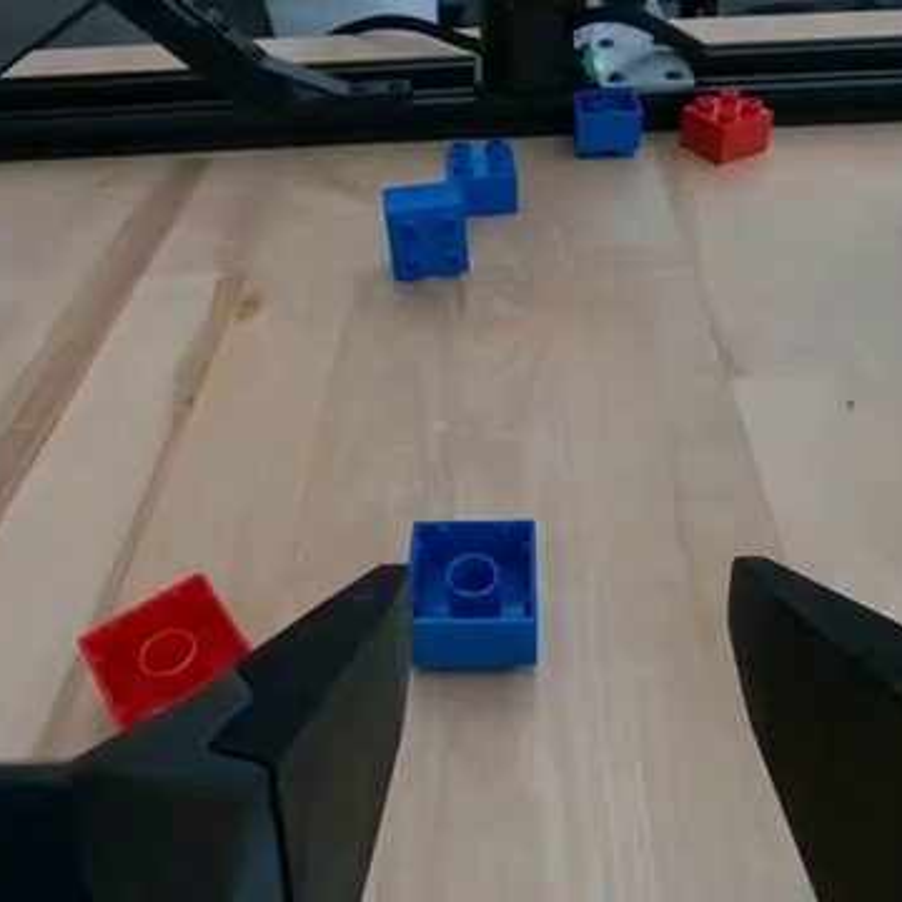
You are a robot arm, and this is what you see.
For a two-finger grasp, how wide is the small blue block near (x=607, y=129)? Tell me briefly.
34 mm
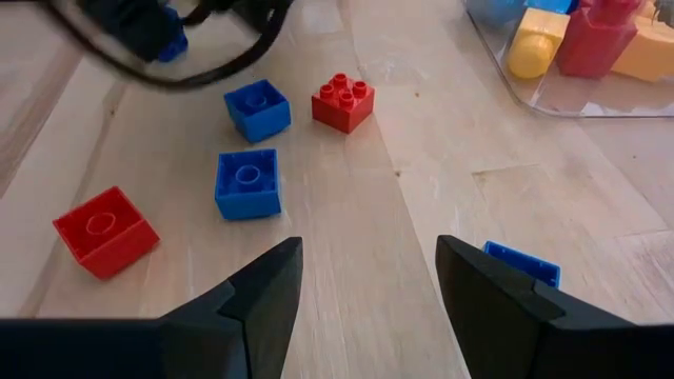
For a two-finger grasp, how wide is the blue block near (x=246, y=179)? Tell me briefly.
32 mm
